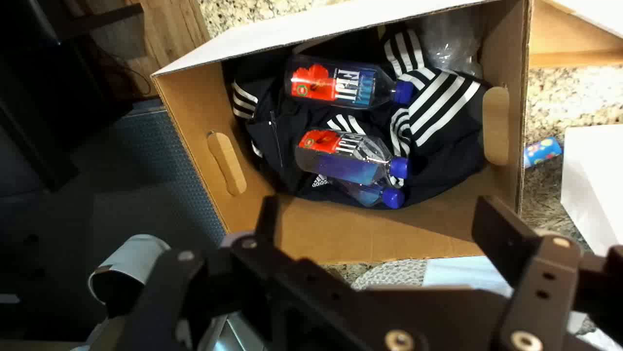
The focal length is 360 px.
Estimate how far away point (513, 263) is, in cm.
13.2
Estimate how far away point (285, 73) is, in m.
0.51
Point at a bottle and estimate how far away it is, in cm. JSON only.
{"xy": [347, 84], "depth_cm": 48.6}
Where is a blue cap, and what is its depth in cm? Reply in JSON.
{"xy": [392, 196], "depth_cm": 54.1}
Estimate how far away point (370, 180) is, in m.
0.53
